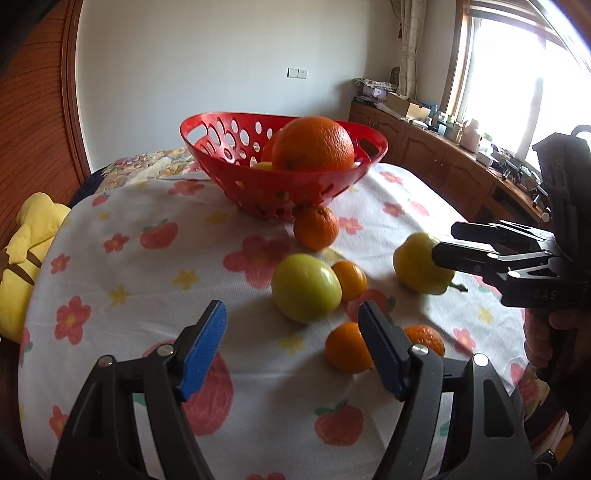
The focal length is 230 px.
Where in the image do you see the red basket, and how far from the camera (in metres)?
<332, 184>, 0.194 m
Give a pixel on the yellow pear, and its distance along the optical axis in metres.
<417, 266>, 0.183 m
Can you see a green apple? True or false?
true
